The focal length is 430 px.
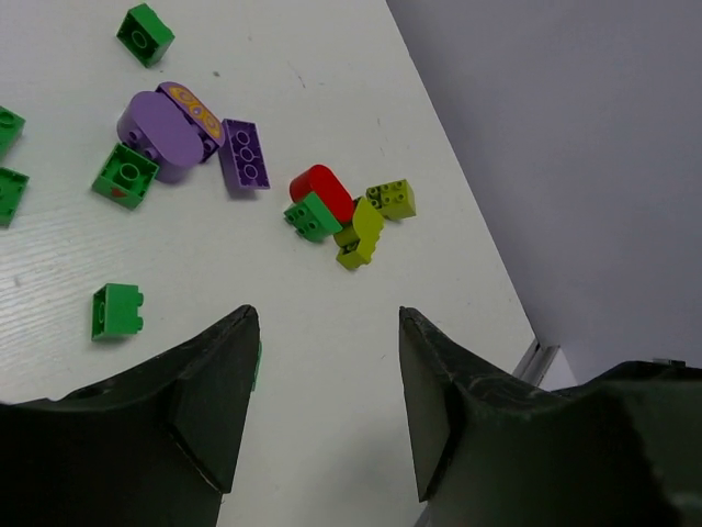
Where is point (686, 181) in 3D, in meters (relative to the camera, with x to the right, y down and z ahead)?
(0.465, -0.116, 0.577)

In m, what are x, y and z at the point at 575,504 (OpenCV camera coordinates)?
(0.022, 0.023, 0.041)

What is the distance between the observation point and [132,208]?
315mm

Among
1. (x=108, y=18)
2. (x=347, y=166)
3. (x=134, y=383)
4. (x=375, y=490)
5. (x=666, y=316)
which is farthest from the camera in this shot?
(x=666, y=316)

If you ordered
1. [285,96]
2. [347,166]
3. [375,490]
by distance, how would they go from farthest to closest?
[347,166], [285,96], [375,490]

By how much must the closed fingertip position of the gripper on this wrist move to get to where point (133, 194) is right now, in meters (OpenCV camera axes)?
(-0.142, -0.068, 0.151)

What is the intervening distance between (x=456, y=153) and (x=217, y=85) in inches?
18.62

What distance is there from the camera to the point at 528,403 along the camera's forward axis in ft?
0.220

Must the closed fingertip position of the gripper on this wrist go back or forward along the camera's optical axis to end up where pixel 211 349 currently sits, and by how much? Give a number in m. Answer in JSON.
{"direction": "back", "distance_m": 0.049}

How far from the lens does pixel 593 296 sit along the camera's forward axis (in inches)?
27.52

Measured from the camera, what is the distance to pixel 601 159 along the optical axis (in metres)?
0.627

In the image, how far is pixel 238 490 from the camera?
318 millimetres

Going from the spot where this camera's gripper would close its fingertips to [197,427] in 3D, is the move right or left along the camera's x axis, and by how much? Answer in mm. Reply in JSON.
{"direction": "left", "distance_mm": 24}

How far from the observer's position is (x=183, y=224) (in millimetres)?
344

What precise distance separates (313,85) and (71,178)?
29.6cm

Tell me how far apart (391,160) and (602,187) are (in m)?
0.334

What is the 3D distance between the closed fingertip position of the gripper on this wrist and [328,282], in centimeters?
28.6

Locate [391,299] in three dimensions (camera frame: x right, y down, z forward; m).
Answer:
(0.055, 0.036, 0.494)

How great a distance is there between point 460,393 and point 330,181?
37.0 centimetres

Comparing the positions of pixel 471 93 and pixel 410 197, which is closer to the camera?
pixel 410 197

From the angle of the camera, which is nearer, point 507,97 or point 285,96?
point 285,96

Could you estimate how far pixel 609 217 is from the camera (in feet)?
2.123

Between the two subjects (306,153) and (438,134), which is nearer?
(306,153)

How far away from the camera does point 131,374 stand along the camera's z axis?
8.6 centimetres

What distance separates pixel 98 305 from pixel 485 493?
0.921ft

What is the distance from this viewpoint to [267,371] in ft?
1.183

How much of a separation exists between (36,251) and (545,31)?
26.79 inches
